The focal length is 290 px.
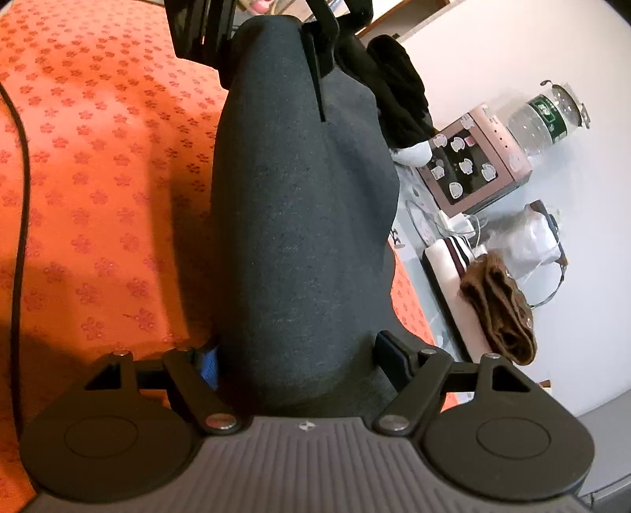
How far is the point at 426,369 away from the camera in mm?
79

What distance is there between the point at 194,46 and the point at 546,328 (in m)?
1.289

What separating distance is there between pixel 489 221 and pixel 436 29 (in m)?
0.918

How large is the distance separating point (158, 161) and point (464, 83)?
4.097 feet

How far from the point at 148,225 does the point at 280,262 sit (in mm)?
108

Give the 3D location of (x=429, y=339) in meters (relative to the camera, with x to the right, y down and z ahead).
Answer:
(0.163, 0.097, 0.364)

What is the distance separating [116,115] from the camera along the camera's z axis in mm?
168

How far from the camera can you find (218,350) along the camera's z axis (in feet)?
0.333

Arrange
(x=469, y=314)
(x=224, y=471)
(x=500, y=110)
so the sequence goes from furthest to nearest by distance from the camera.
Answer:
(x=500, y=110) > (x=469, y=314) > (x=224, y=471)

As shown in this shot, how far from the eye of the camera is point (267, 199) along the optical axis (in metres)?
0.101

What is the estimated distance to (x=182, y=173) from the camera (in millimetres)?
194

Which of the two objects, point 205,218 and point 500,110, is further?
point 500,110

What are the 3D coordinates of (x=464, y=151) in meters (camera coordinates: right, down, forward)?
(0.502, -0.367, 0.797)

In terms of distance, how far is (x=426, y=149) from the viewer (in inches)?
27.28

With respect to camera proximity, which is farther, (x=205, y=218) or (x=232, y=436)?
(x=205, y=218)

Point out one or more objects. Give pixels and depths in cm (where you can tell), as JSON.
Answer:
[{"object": "water bottle", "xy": [544, 115]}, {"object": "pink box", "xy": [473, 166], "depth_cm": 78.7}]

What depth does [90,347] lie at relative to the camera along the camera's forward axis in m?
0.105

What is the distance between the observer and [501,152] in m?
0.720
